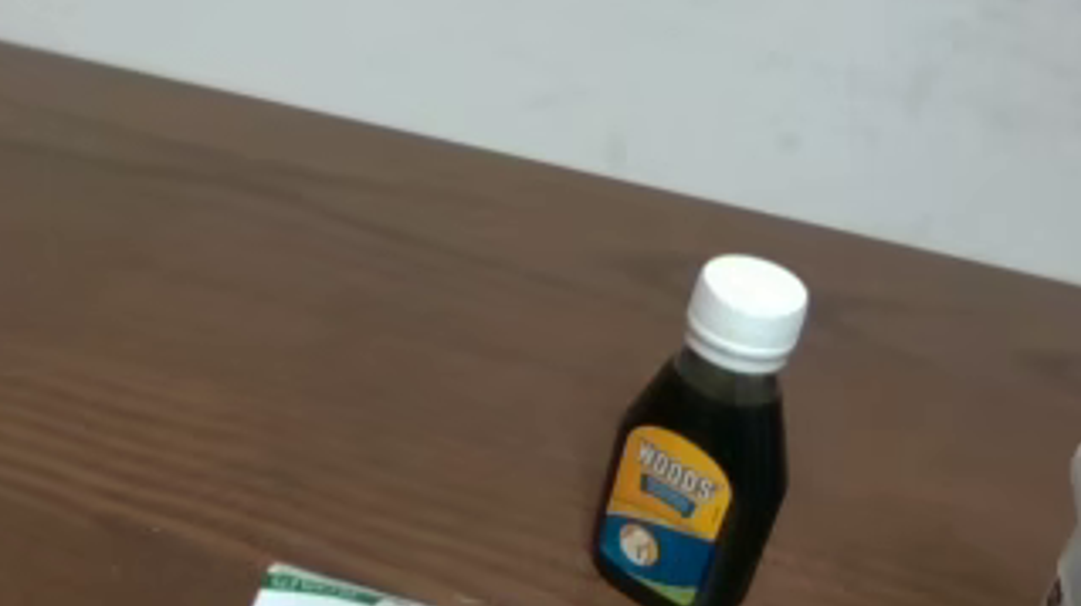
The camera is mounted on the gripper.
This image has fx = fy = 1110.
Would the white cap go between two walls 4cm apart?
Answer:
yes
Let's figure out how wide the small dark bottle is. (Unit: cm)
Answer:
about 4.6cm
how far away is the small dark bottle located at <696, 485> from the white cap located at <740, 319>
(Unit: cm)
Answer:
about 5.3cm
